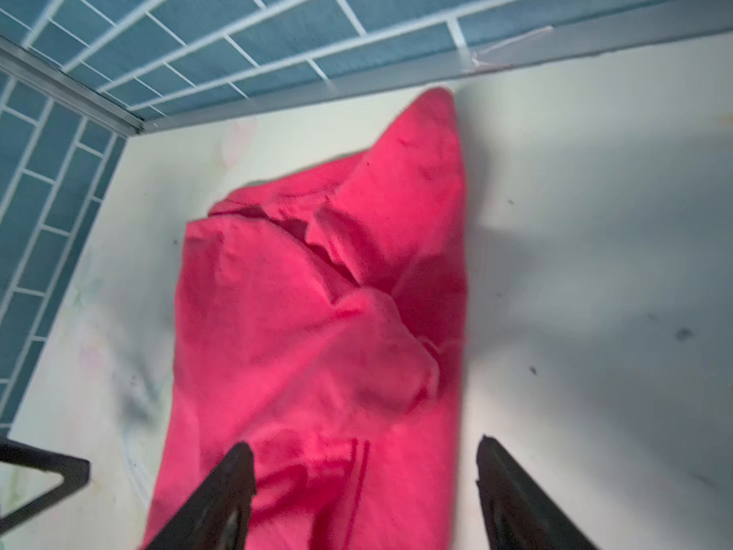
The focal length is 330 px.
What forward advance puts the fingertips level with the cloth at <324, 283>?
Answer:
8.8 centimetres.
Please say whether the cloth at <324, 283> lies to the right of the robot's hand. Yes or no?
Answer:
No.
